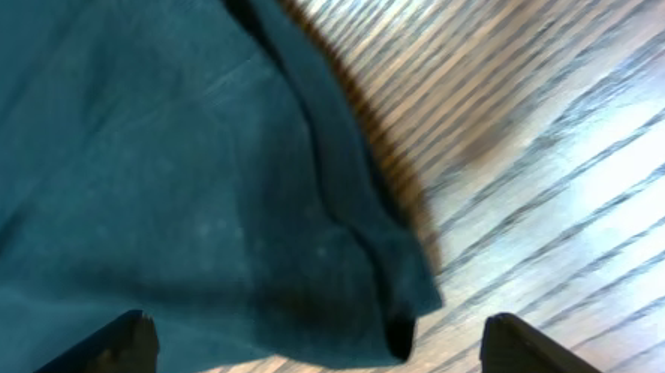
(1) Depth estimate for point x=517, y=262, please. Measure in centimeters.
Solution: 13.0
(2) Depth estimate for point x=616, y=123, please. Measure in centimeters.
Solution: 10.7
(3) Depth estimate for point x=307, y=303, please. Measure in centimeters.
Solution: 14.7
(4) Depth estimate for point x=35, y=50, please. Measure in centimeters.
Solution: 13.0
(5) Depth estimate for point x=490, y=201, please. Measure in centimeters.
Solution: 12.3
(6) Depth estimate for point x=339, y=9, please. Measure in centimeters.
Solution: 10.7
